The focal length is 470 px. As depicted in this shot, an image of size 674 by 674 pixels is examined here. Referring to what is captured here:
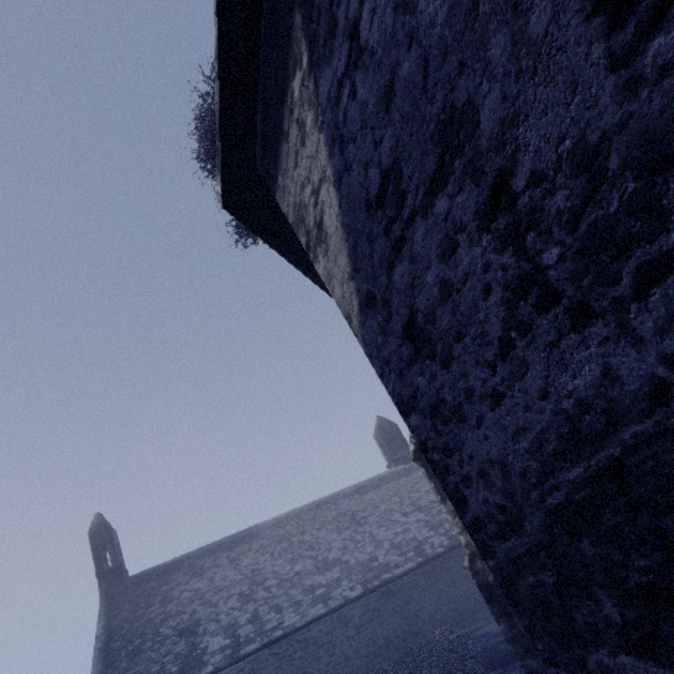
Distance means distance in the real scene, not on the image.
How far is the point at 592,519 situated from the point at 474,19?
273 centimetres

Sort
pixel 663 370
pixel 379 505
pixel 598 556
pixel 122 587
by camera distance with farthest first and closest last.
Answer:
pixel 379 505 > pixel 122 587 > pixel 598 556 > pixel 663 370

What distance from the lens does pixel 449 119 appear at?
113 inches

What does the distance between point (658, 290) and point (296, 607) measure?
72.9 ft

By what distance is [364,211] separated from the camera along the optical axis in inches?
156

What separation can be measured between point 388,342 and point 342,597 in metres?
19.9

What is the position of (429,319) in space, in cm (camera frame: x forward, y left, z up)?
(350, -68, 11)

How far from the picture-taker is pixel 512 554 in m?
3.23

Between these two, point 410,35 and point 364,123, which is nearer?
point 410,35

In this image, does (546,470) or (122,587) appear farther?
(122,587)

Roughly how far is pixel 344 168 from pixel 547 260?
86.4 inches

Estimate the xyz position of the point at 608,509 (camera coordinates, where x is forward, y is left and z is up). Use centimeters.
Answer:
(242, -145, -93)

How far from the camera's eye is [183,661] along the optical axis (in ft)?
59.8

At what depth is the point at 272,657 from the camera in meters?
18.3

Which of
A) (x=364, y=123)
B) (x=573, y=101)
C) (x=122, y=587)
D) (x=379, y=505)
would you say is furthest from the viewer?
(x=379, y=505)

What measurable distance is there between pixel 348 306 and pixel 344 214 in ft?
2.86

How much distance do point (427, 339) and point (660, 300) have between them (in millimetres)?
1731

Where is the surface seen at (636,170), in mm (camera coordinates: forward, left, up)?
(1975, -1220, 666)

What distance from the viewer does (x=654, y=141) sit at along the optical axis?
1.90 meters

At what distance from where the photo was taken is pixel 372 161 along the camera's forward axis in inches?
146

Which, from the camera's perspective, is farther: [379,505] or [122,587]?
[379,505]

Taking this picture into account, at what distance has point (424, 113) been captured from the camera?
120 inches

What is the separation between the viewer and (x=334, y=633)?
19.2 metres
